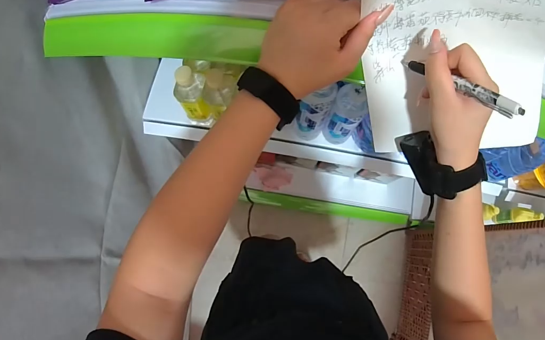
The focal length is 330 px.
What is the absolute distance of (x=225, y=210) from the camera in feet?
0.926

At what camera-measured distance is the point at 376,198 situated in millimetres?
1201

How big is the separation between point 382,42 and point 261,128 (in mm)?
143

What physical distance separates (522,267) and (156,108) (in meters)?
0.961

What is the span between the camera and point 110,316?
22.0cm

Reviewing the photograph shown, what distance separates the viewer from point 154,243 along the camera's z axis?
0.832 feet

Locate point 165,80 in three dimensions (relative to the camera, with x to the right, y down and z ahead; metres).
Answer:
(-0.270, -0.221, 0.759)

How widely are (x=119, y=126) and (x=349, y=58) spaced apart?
540 millimetres

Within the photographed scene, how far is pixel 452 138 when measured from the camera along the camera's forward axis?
0.250 meters

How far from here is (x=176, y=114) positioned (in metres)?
0.760

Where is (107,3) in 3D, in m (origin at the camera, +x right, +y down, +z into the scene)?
(-0.191, -0.185, 0.295)

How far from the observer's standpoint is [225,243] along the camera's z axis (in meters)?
1.345

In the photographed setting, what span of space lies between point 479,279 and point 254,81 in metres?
0.311

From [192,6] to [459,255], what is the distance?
0.379 m

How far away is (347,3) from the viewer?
0.780 feet

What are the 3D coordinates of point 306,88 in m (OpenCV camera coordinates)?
(0.028, -0.071, 0.274)

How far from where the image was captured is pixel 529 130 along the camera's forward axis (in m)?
0.300
